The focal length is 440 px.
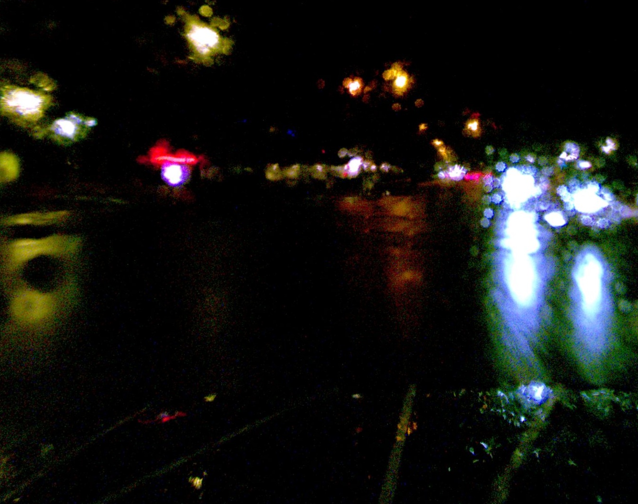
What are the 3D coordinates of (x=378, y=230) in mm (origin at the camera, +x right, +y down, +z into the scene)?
(1669, -510, 11065)

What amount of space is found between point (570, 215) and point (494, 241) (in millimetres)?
2385

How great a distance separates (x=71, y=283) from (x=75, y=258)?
220 centimetres

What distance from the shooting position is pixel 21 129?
175ft

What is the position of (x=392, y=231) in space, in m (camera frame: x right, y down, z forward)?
(2.02, -0.49, 10.98)

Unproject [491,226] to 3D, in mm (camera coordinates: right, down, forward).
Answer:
(4510, -550, 10487)

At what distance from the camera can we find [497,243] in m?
7.99

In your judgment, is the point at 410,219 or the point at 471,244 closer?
the point at 471,244

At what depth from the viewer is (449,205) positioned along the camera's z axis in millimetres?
17236

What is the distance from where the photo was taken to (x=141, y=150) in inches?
2309

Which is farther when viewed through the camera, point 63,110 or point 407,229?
point 63,110

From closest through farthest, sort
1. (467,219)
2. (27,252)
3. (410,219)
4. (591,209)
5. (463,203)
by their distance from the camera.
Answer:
(591,209), (27,252), (467,219), (410,219), (463,203)

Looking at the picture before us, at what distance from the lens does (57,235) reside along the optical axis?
13212 millimetres

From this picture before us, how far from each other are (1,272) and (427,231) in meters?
8.28

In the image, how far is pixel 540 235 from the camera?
28.5 ft

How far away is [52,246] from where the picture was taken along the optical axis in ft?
38.6

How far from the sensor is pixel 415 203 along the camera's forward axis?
62.2ft

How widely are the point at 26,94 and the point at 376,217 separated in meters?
58.2

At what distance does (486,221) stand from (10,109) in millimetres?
54593

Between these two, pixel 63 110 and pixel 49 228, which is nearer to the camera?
pixel 49 228

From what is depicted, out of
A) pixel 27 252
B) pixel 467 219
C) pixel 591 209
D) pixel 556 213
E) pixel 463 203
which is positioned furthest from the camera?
pixel 463 203

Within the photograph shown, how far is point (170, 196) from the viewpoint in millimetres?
27575

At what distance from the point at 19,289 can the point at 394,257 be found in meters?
5.68
